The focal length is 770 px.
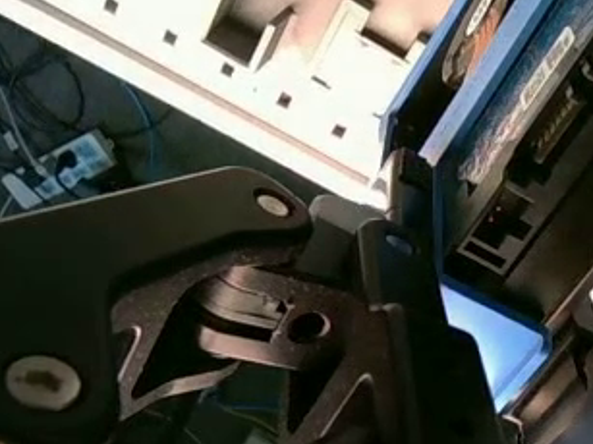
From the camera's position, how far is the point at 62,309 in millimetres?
79

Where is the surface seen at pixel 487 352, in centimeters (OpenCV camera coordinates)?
(3.3, 2.3, 12.9)

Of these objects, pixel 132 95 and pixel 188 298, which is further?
pixel 132 95

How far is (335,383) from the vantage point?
0.102 m

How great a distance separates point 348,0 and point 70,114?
109.7 cm

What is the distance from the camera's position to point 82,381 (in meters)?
0.072

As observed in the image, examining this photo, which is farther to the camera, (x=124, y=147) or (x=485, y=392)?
(x=124, y=147)

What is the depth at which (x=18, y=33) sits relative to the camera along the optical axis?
1403 millimetres

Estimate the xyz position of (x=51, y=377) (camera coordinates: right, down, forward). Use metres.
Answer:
(-0.022, 0.014, 0.072)

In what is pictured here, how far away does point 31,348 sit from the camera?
0.241 ft

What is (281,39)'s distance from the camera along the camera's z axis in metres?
0.476

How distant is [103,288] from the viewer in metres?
0.084

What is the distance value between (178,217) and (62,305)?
24 mm

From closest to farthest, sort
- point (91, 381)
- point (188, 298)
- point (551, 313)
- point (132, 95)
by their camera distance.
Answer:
point (91, 381) < point (188, 298) < point (551, 313) < point (132, 95)

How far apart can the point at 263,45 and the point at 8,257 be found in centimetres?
37.6

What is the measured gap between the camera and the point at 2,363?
71 mm

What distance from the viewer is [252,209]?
4.23 inches

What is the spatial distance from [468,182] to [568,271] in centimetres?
2.5

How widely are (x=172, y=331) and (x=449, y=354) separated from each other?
1.50 inches

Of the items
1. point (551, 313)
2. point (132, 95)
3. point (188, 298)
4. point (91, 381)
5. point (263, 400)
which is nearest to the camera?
point (91, 381)

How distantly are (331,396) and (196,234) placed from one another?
28mm

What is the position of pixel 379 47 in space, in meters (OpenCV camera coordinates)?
(0.049, -0.102, 0.454)

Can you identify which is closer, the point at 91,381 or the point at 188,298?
the point at 91,381
